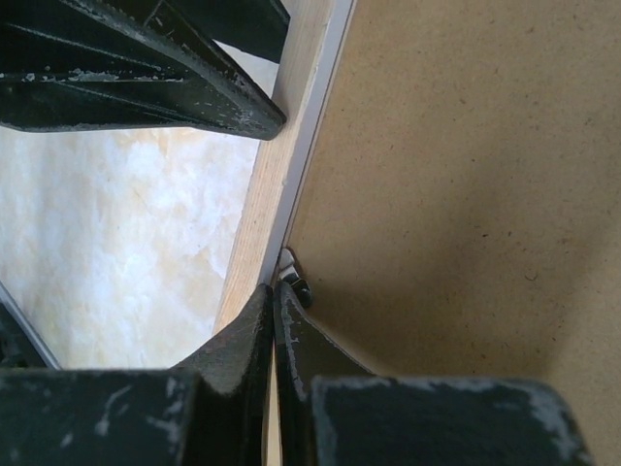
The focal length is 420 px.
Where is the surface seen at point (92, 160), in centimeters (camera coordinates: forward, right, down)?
(25.0, -13.4, -4.4)

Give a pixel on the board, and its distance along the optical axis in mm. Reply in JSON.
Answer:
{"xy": [506, 175], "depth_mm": 105}

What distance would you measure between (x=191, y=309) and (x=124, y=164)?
9.2 cm

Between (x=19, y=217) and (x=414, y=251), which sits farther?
(x=19, y=217)

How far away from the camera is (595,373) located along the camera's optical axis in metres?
0.097

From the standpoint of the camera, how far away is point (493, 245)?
108 mm

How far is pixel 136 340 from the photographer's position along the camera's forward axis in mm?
235

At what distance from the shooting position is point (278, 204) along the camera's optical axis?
0.140 meters

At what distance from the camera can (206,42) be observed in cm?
10.0

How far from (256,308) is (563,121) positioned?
0.087 metres

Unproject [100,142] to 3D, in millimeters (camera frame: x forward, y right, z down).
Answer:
(242, -125, -54)

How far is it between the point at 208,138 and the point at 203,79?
80 mm

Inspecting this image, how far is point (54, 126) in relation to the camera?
11.4 cm

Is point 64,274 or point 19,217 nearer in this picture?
point 64,274

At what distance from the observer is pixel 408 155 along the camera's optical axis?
119 millimetres

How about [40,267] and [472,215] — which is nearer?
[472,215]

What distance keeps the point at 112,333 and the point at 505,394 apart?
264 millimetres

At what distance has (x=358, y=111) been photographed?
0.420 feet
